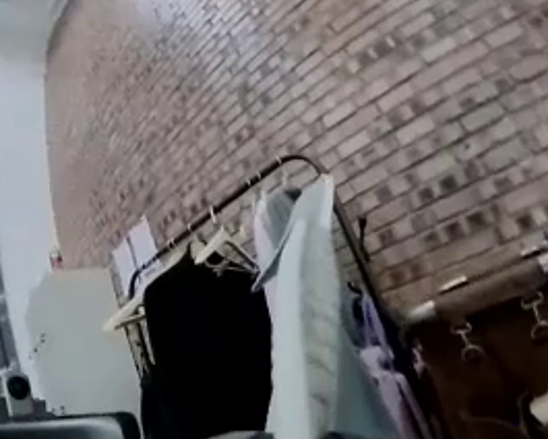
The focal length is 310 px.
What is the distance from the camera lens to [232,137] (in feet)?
4.252

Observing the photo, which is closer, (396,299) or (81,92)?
(396,299)

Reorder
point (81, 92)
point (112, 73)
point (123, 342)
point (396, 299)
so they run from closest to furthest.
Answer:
point (396, 299)
point (123, 342)
point (112, 73)
point (81, 92)

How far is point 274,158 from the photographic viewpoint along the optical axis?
3.817 feet

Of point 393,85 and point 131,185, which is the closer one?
point 393,85

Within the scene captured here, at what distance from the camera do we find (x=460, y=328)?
1.230 feet

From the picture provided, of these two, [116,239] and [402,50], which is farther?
[116,239]

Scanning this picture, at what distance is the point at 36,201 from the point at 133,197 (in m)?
1.653

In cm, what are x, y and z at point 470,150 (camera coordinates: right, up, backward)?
(52.9, 20.7, -76.9)

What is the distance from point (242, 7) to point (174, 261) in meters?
1.158

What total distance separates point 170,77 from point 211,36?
1.061 feet

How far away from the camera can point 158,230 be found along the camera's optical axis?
1.584 metres

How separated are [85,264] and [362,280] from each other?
222.0 centimetres

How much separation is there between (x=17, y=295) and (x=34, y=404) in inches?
110.45

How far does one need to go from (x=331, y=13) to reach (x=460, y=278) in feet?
3.283

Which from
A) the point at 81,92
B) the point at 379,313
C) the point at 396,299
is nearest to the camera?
the point at 379,313

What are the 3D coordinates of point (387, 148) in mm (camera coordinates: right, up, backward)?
(337, 222, -911)

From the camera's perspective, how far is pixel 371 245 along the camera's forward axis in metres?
0.919

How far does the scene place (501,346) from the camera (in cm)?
34.7

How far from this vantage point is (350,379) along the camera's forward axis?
1.492ft

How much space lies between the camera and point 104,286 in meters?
1.831

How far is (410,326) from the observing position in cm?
45.2

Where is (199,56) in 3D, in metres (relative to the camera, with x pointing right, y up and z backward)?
(-0.363, 0.794, -1.475)
